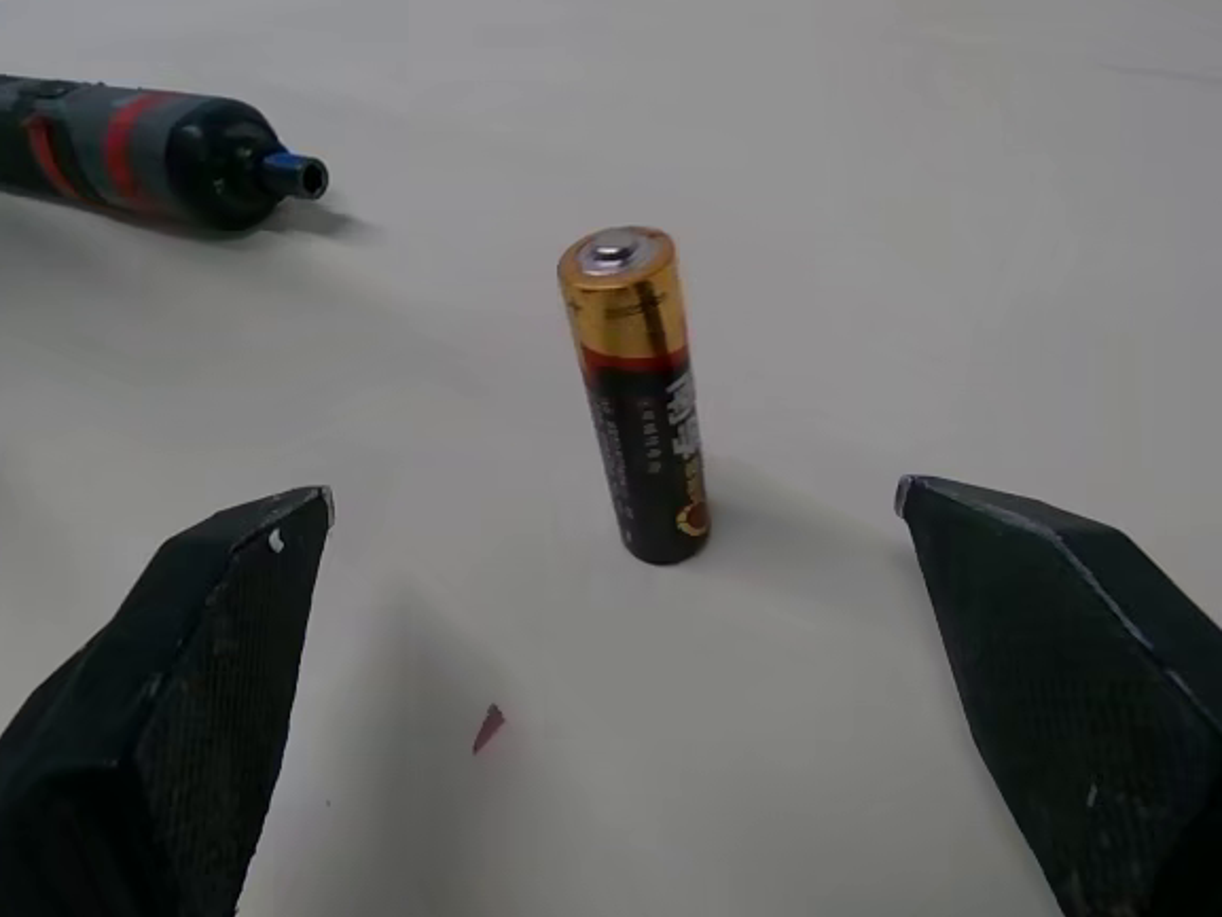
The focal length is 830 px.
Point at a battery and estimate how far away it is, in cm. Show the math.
Pixel: (617, 276)
Endpoints: (589, 404), (693, 388)
Size in pixels = √((693 - 589)² + (404 - 388)²) = 105 px
Physical size ≈ 1.3 cm
Depth = focal length · physical size / size in pixels = 830 · 1.3 / 105 = 10.3 cm
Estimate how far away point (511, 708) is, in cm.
11.3
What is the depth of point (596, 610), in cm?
12.2
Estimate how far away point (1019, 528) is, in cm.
7.7
